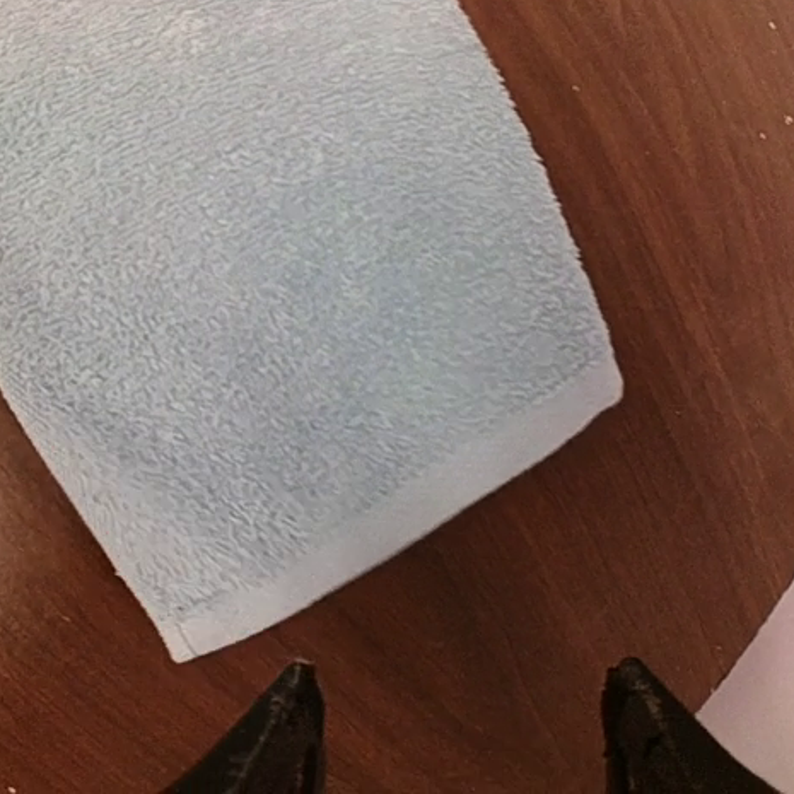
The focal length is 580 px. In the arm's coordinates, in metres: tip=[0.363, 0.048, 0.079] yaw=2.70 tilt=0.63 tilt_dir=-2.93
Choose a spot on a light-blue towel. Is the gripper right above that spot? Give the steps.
Light-blue towel: at (255, 243)
Where the gripper would land: (344, 577)
Offset right in the image: about -0.020 m
Offset up in the image: about 0.087 m
Image right, in the arm's axes = (cos(yaw), sin(yaw)) = (cos(2.70), sin(2.70)) = (-0.904, 0.427)
Image up, in the arm's axes = (-sin(yaw), cos(yaw)) = (-0.427, -0.904)
Move = offset right * image right + offset up * image up = -0.020 * (-0.904, 0.427) + 0.087 * (-0.427, -0.904) = (-0.019, -0.087) m
New position = tip + move = (0.363, 0.048) + (-0.019, -0.087) = (0.344, -0.039) m
Length of the move = sqrt((-0.019)^2 + (-0.087)^2) = 0.089 m
Lined up (within 0.02 m)? 0.089 >= 0.02, so no
